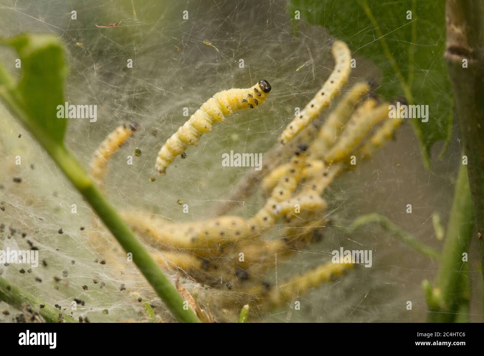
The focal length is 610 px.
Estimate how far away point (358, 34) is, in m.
0.09
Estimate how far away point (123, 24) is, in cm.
10.0
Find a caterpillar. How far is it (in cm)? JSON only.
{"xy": [210, 119], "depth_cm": 8.9}
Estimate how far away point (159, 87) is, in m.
0.10
